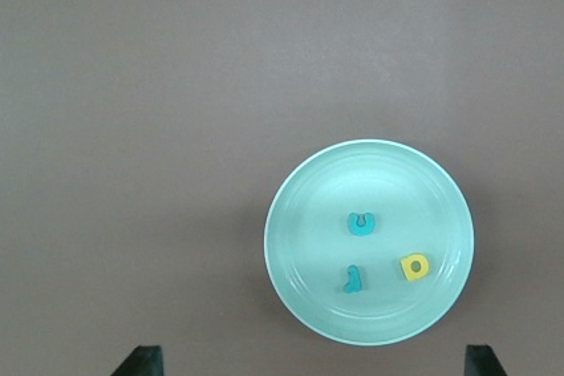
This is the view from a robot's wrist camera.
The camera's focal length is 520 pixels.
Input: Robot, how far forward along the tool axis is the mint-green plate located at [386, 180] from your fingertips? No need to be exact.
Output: 34 cm.
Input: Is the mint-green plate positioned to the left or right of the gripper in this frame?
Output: Right.
